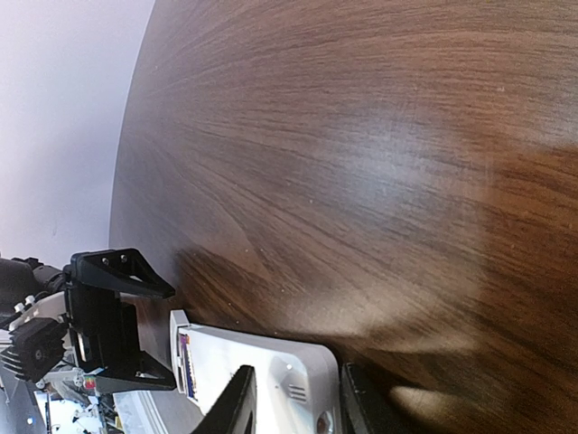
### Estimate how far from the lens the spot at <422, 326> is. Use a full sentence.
Along the camera's viewing axis, the spot at <422, 326> is 3.0 inches out.

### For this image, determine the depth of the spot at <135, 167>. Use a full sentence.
In this image, the depth of the spot at <135, 167> is roughly 15.4 inches.

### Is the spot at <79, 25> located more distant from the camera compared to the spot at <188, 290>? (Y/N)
Y

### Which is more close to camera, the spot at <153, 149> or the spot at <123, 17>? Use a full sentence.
Between the spot at <153, 149> and the spot at <123, 17>, the one that comes first in depth is the spot at <153, 149>.

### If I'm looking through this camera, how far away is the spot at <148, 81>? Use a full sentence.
In camera coordinates, the spot at <148, 81> has a depth of 15.4 inches.

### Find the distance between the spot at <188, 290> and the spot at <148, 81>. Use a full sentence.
The Euclidean distance from the spot at <188, 290> to the spot at <148, 81> measures 13.5 inches.

